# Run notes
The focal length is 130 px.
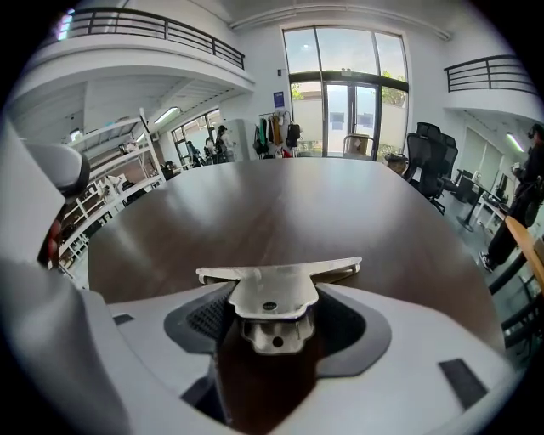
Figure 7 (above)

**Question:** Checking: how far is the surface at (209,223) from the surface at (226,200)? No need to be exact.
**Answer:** 9 centimetres.

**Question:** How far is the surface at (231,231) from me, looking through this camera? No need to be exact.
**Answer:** 21 centimetres.

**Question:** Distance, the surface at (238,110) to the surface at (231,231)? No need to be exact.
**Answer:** 460 centimetres.

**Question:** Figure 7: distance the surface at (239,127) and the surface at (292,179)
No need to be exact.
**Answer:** 400 centimetres.

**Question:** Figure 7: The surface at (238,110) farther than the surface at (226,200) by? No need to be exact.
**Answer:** 282 centimetres.

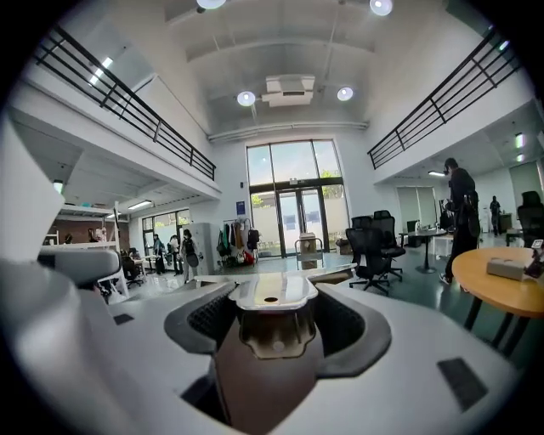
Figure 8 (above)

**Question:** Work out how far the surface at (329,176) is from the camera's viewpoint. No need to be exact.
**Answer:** 434 centimetres.

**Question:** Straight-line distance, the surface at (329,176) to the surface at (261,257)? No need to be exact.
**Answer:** 383 centimetres.

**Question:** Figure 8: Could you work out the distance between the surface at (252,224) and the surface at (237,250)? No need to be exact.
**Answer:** 94 centimetres.

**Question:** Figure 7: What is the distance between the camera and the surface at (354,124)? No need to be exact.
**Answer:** 277 centimetres.

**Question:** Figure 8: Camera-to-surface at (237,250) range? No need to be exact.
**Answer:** 382 centimetres.

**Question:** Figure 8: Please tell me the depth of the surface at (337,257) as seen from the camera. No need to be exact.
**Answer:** 345 centimetres.

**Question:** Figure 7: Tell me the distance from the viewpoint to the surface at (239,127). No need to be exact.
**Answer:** 318 centimetres.

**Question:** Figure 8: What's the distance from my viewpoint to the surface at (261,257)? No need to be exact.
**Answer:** 432 centimetres.

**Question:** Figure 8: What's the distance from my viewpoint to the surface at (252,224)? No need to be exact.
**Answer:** 415 centimetres.

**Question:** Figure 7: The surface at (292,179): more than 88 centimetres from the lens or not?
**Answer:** No.

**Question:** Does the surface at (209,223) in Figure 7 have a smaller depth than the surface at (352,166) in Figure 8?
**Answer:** Yes.

